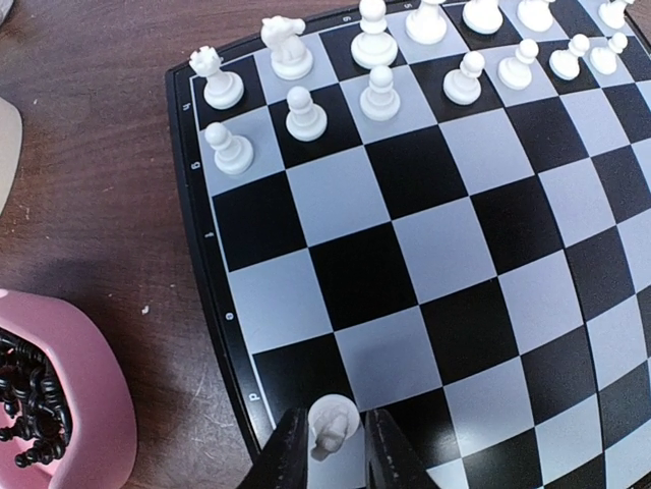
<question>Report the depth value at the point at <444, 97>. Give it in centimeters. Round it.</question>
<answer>13 centimetres</answer>
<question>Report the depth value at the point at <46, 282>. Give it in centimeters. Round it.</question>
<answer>15 centimetres</answer>
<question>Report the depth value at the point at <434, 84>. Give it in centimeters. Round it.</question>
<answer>13 centimetres</answer>
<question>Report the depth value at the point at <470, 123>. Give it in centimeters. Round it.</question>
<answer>13 centimetres</answer>
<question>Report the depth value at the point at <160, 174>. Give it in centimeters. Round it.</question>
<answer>15 centimetres</answer>
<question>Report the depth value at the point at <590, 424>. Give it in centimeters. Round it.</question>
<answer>10 centimetres</answer>
